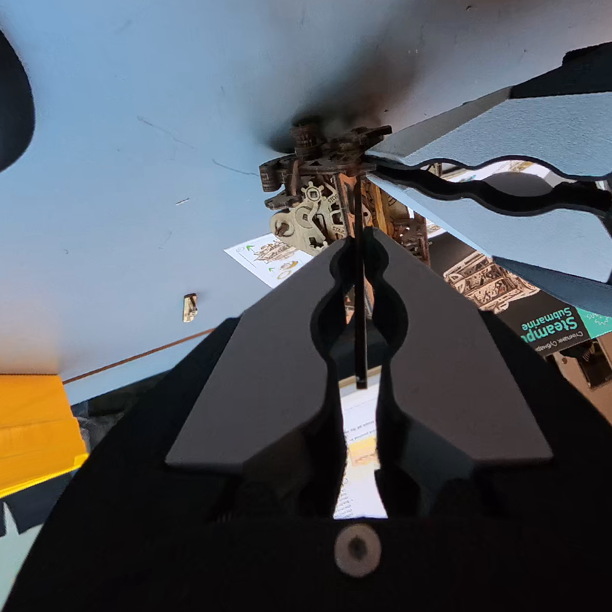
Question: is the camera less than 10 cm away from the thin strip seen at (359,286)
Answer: No

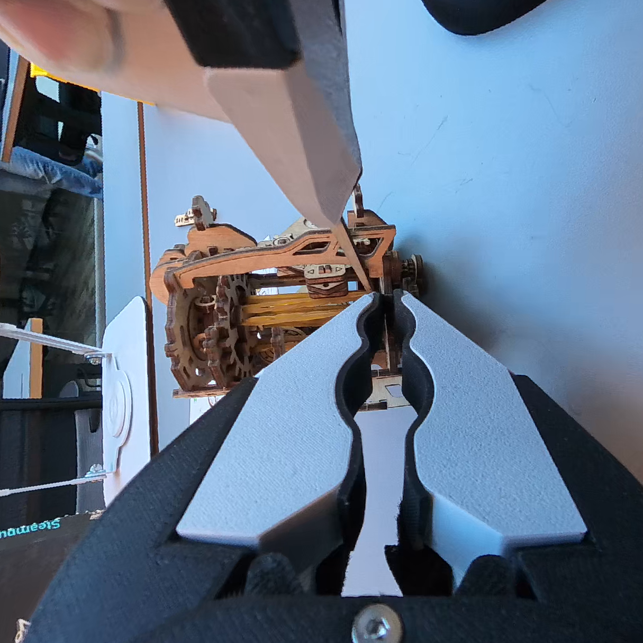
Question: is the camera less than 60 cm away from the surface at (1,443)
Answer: No

